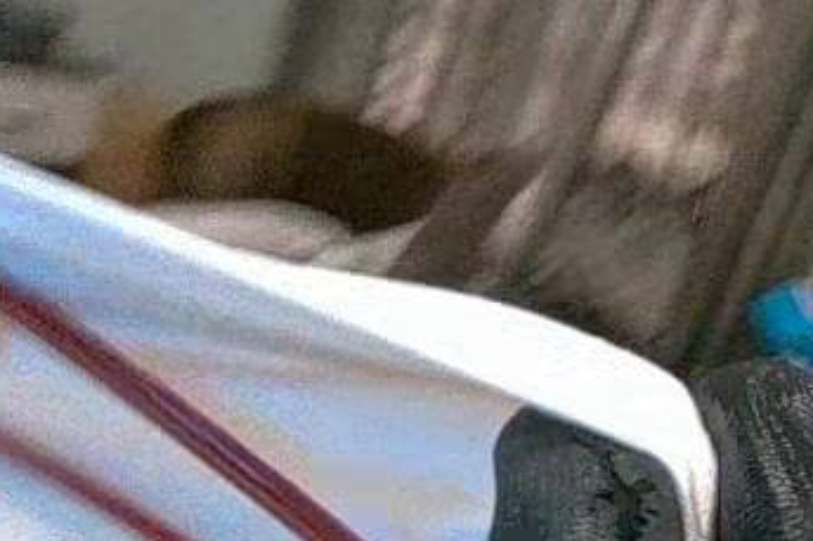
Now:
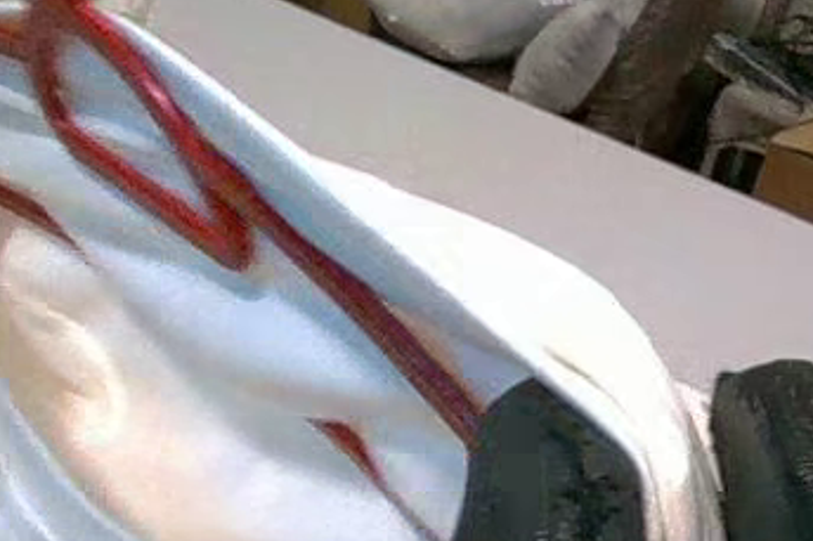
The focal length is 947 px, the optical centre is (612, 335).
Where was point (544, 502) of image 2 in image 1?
on the gripper
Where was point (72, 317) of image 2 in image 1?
out of view
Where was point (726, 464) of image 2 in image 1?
on the gripper
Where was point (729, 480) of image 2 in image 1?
on the gripper
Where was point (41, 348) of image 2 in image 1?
out of view
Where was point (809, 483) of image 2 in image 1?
on the gripper
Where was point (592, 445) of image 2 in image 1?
on the gripper
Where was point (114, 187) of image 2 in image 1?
out of view
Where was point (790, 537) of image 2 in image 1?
on the gripper
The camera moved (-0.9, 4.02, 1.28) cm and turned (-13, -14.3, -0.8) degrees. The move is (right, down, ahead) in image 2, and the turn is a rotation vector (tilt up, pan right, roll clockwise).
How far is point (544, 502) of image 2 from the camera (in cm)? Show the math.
Same point in image 1: it moves with the camera, so can't triangulate
Depth ≈ 6.8 cm
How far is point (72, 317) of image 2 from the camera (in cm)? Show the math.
Same point in image 1: out of view, so can't triangulate
Depth ≈ 17.2 cm
